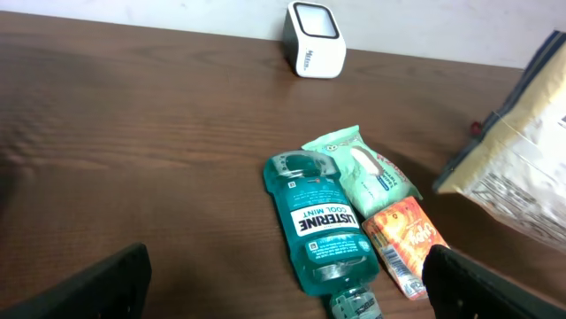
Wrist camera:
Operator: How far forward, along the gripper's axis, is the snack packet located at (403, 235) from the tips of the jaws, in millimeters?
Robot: Approximately 116 millimeters
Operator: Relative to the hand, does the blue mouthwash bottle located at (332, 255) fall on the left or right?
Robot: Right
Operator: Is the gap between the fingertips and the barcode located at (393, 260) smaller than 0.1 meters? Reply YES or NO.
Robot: NO
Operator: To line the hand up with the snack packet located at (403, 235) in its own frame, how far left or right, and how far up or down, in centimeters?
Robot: 10 centimeters right, 9 centimeters down
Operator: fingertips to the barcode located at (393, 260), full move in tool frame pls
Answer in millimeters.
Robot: 92 millimeters right, 109 millimeters down, 107 millimeters forward
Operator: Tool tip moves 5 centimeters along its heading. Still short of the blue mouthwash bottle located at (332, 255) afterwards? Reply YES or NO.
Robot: YES
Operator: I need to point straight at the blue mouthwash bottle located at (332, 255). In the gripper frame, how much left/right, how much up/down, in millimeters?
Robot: 36 millimeters right, 84 millimeters down
